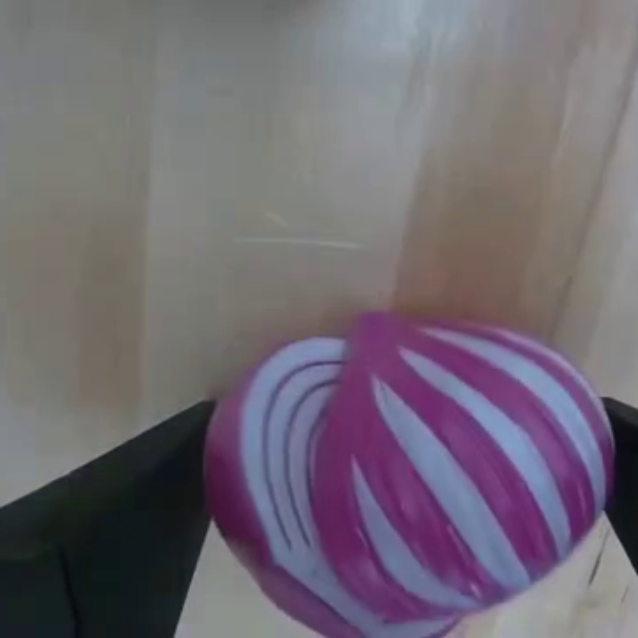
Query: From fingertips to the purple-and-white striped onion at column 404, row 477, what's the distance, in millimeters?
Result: approximately 32 mm
